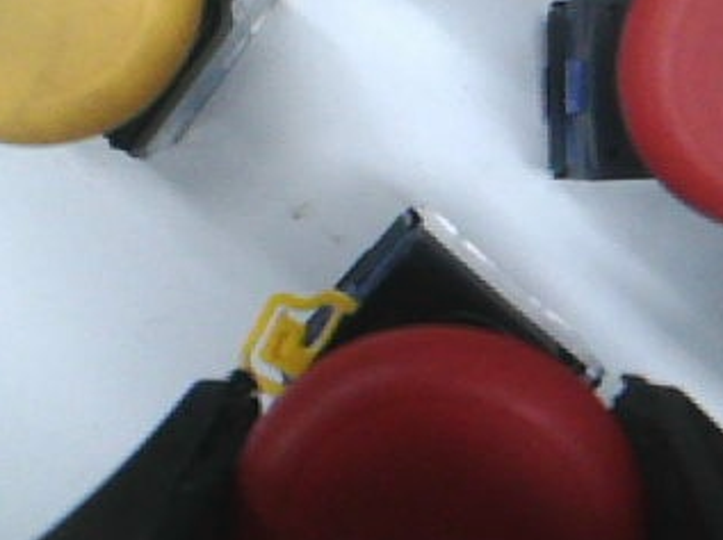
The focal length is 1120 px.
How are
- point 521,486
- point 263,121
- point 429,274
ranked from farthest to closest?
1. point 263,121
2. point 429,274
3. point 521,486

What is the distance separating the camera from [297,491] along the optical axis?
106 millimetres

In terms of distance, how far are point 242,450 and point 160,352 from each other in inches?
3.70

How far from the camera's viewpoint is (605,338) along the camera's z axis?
7.98 inches

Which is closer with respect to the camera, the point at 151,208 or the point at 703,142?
the point at 703,142

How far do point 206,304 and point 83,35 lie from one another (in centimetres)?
8.6

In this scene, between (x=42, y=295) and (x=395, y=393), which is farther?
(x=42, y=295)

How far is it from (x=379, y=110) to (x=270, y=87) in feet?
0.065

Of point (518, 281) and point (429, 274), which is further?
point (518, 281)

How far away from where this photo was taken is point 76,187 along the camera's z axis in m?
0.200

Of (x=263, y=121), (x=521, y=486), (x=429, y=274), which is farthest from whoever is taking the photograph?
(x=263, y=121)

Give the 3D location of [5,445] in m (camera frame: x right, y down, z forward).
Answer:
(-0.063, 0.031, 0.207)

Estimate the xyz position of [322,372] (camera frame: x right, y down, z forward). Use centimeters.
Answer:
(-0.4, 1.0, 10.9)

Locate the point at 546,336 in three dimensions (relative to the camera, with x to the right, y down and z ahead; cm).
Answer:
(2.5, 0.9, 15.3)

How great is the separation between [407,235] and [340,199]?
1.97 inches

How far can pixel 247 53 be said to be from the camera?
0.646 ft

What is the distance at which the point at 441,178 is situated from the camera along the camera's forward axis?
0.199 m

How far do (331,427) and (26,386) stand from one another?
0.377ft

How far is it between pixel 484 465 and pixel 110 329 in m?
0.115

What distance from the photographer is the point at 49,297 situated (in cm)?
20.3

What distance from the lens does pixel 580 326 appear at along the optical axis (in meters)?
0.203

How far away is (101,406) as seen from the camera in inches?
8.09

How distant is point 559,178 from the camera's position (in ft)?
0.610
